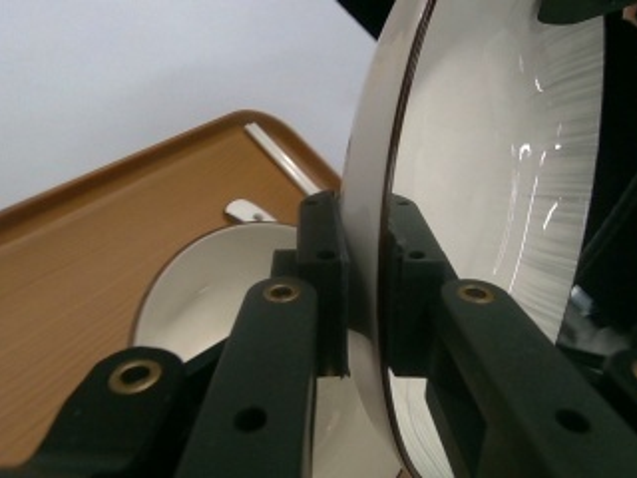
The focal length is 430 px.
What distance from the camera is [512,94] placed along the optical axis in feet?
0.61

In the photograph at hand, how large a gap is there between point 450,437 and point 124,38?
0.33 m

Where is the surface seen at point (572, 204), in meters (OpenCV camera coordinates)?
(0.121, -0.017, 0.204)

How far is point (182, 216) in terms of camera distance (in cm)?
24.2

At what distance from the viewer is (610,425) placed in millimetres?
49

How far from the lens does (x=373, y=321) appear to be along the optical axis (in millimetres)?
87

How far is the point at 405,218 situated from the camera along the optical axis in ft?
0.33

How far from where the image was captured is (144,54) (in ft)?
0.98

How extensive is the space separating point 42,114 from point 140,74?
72mm

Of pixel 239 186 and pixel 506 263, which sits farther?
pixel 239 186

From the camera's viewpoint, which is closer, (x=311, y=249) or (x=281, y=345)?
(x=281, y=345)

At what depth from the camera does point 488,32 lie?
0.532 feet

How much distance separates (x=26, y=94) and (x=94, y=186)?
2.85 inches

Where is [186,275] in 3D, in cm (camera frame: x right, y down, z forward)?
(-4.8, 1.3, 15.8)

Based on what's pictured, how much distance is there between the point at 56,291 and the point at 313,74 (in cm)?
28.2

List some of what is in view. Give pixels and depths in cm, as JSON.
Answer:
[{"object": "plate", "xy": [500, 150], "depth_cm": 19.1}]

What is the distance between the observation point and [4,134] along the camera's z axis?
222 millimetres

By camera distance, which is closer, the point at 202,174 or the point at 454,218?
the point at 454,218
